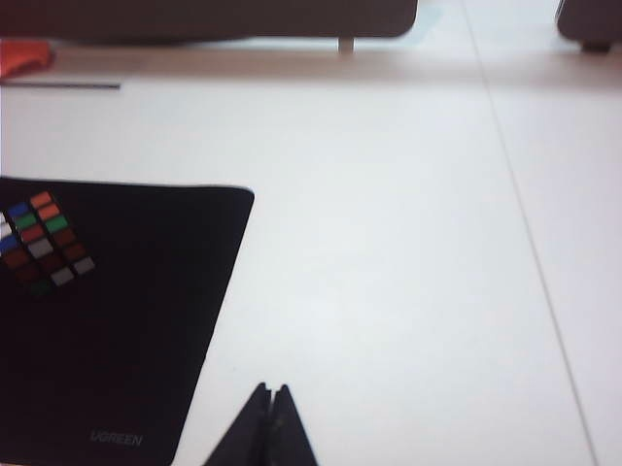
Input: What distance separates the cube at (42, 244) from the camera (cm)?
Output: 36.0
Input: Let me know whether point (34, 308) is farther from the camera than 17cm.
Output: Yes
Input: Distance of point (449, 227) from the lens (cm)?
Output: 42.9
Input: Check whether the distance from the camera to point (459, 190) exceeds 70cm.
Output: No
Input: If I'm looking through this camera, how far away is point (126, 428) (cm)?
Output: 30.3
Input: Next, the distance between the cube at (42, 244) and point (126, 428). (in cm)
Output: 16.5
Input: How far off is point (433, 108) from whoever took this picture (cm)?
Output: 58.2
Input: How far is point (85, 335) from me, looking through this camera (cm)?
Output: 35.6
